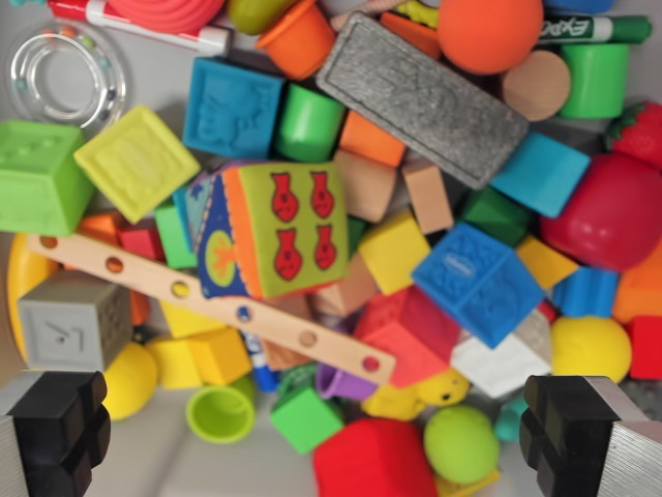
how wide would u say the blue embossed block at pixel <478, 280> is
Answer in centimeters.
approx. 7.6 cm
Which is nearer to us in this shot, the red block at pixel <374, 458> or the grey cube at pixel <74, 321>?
the grey cube
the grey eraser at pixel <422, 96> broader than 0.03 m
yes
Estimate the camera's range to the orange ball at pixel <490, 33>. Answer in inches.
approx. 11.7 in
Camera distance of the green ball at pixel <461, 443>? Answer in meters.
approx. 0.423 m
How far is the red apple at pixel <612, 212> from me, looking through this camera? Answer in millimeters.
approx. 333 mm
